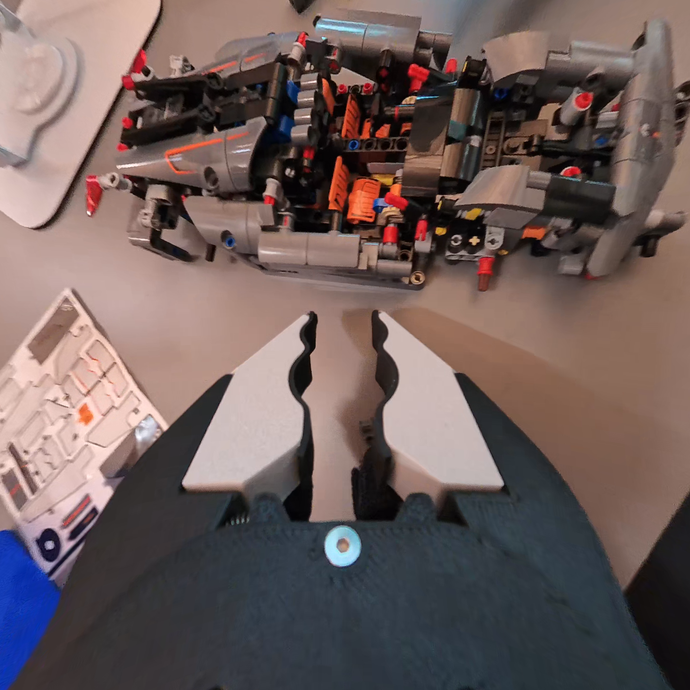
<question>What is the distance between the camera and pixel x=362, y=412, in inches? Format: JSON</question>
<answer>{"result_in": 6.6}</answer>
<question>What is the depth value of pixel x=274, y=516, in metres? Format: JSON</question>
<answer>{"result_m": 0.056}</answer>
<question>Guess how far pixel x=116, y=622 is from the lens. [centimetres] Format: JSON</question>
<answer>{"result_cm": 4.1}</answer>
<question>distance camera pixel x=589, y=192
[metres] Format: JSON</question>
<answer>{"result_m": 0.109}</answer>
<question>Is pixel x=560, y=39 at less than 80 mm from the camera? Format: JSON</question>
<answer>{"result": false}</answer>
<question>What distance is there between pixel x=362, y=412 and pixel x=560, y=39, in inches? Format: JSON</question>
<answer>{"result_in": 7.2}</answer>
